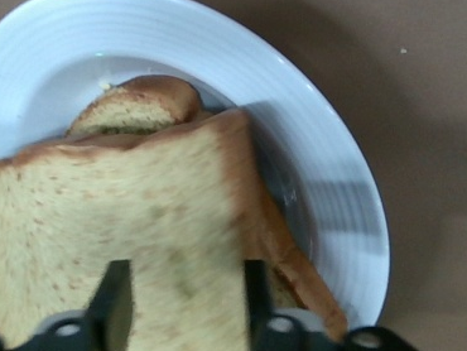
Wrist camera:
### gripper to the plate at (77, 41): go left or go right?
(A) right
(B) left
B

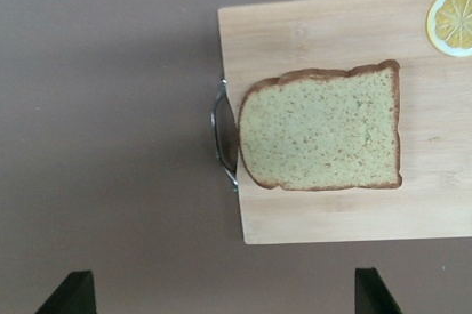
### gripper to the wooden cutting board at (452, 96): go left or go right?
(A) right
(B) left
A

